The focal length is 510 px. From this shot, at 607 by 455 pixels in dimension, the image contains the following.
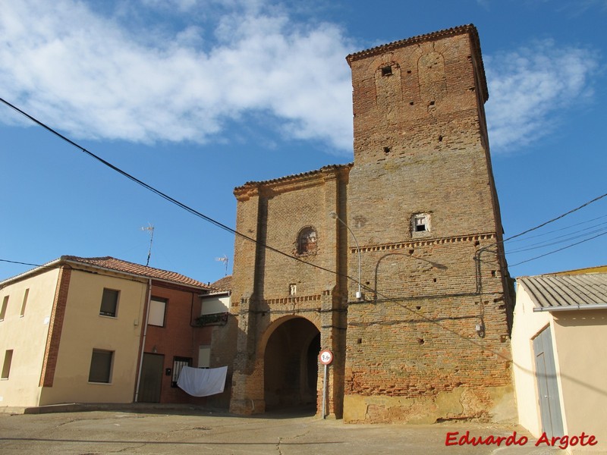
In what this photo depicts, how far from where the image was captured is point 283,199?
21344 millimetres

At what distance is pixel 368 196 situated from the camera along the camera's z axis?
58.3 ft

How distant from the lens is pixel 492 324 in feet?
47.8

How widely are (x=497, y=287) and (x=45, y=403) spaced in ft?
50.5

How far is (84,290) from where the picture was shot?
63.8ft

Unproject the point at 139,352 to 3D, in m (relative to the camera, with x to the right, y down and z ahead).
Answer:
(-6.69, 5.10, 20.75)

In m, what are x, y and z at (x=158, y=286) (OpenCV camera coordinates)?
(-6.32, 2.57, 22.17)

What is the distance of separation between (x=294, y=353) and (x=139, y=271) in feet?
25.1

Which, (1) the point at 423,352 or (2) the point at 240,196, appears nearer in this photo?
(1) the point at 423,352

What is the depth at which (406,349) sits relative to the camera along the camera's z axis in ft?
50.6

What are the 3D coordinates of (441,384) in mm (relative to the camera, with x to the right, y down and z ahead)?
(3990, 4536, 14617)

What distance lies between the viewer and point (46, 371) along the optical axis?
695 inches

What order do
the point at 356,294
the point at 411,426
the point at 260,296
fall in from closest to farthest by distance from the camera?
the point at 411,426 → the point at 356,294 → the point at 260,296

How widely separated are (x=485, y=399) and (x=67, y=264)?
1507cm

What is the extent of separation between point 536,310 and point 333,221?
1132cm

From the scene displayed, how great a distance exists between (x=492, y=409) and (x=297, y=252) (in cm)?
923

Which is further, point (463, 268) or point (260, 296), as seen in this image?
point (260, 296)

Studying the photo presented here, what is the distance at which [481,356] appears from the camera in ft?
47.3

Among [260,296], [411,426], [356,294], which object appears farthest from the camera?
[260,296]

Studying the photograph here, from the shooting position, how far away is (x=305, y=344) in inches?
883

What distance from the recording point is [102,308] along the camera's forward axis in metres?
20.1

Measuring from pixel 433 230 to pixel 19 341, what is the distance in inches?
642
